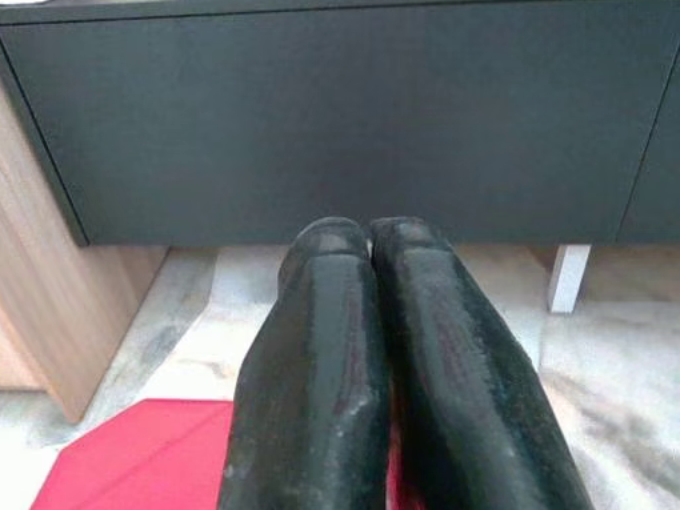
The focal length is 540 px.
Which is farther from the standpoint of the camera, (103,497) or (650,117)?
(650,117)

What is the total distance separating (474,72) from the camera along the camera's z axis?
608mm

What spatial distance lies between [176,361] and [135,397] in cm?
8.7

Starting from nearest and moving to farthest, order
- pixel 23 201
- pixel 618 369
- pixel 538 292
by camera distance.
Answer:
1. pixel 23 201
2. pixel 618 369
3. pixel 538 292

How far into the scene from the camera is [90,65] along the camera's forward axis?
0.633m

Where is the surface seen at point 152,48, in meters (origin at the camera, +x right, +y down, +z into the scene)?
(-0.219, -0.242, 0.616)

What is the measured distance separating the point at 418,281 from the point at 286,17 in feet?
1.921

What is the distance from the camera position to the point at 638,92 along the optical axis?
0.609 m

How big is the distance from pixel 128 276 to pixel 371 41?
0.617 metres

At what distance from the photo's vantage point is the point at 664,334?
0.883 m

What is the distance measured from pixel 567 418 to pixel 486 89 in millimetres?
486

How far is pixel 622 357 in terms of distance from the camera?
0.854 meters

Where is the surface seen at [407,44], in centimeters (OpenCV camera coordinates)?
(7.5, -23.7, 59.3)

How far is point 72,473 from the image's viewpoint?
0.279 m

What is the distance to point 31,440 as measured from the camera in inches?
31.86

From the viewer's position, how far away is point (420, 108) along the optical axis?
63.8cm

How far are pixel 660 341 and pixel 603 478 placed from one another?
28.6 cm

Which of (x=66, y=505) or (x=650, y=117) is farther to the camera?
(x=650, y=117)

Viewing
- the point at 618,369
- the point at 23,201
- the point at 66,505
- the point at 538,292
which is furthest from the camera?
the point at 538,292

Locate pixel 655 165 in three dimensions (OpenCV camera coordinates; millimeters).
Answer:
(395, -112, 665)

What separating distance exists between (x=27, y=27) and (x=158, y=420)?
0.536 m

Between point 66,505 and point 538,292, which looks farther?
point 538,292

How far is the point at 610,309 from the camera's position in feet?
3.061
